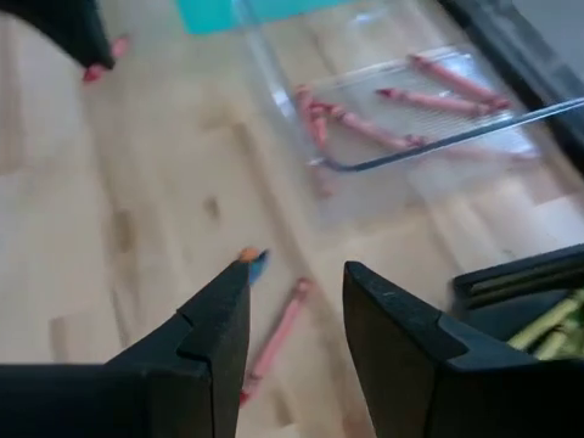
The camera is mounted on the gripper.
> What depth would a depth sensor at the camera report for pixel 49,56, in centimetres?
34.9 centimetres.
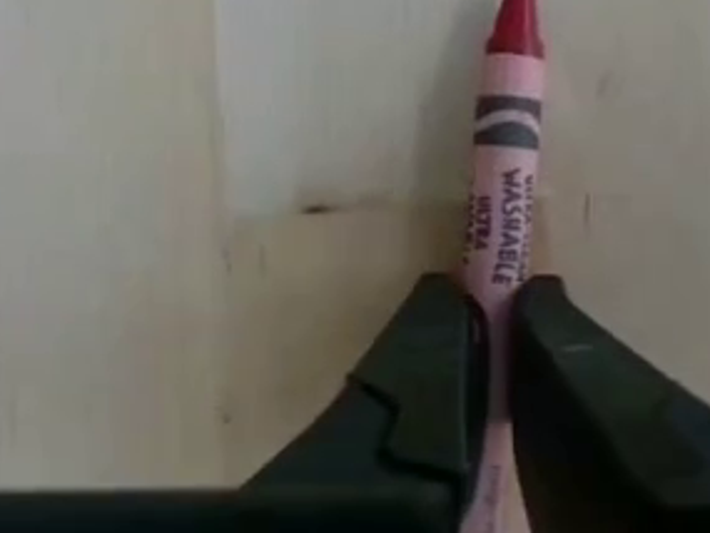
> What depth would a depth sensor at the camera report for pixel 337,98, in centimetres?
10.6 centimetres.
